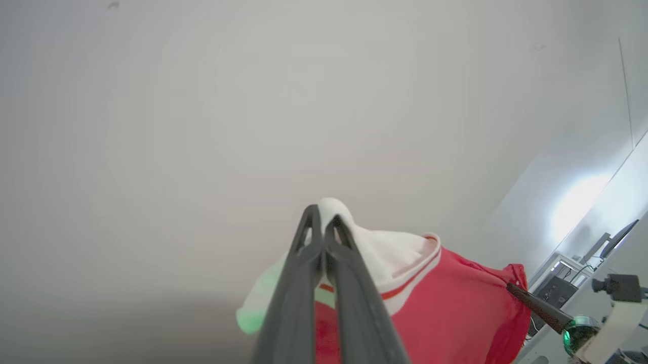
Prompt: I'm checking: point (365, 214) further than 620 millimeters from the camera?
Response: no

